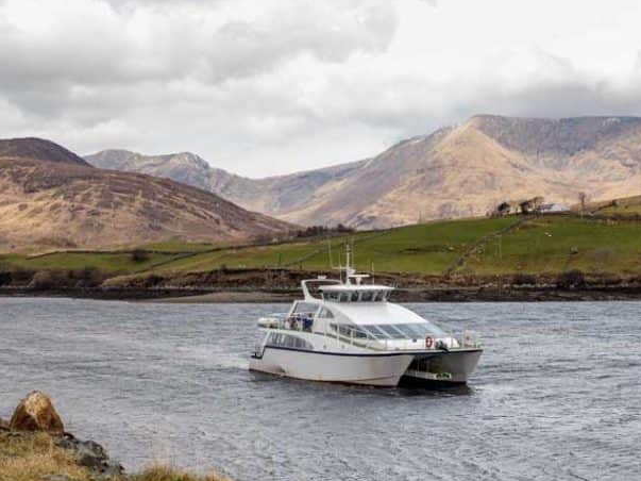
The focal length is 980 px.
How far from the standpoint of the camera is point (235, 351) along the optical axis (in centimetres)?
7816

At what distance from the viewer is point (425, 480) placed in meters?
31.5

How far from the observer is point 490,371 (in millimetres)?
62294

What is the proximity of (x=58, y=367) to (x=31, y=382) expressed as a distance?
9130mm

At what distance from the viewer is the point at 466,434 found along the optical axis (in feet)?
133

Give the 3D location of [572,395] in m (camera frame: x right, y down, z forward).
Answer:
(13.34, 8.21, 51.55)

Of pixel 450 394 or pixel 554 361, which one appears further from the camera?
pixel 554 361

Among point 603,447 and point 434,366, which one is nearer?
point 603,447

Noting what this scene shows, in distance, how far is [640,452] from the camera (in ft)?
117

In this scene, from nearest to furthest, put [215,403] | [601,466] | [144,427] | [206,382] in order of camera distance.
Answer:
[601,466] → [144,427] → [215,403] → [206,382]

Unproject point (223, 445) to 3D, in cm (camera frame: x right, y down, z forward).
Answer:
(-376, 796, 3766)

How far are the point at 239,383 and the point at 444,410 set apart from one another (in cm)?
1544

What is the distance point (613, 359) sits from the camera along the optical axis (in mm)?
67722

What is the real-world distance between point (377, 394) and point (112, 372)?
1871cm

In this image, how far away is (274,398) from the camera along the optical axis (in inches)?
2057

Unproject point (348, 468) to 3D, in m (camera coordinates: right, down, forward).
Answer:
(0.95, 7.87, 33.40)

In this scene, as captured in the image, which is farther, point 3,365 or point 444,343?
point 3,365

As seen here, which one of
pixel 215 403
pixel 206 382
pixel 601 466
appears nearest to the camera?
pixel 601 466

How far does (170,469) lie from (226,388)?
34425 millimetres

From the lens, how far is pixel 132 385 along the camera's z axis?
185 feet

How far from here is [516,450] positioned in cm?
3652

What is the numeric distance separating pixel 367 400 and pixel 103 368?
21991 millimetres

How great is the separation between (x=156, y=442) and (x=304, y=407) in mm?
12822
